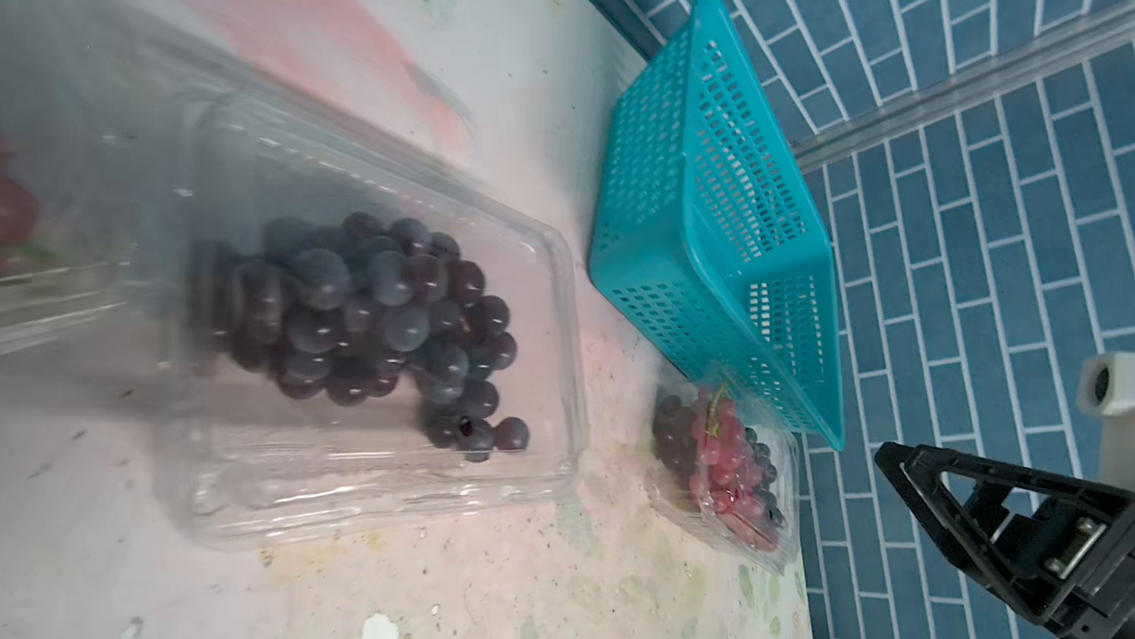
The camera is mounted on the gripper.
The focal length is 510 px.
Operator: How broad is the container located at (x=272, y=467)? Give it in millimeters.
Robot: 236
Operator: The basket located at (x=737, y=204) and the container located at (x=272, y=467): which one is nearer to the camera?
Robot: container
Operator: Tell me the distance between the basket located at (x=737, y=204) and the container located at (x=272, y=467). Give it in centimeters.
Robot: 51.8
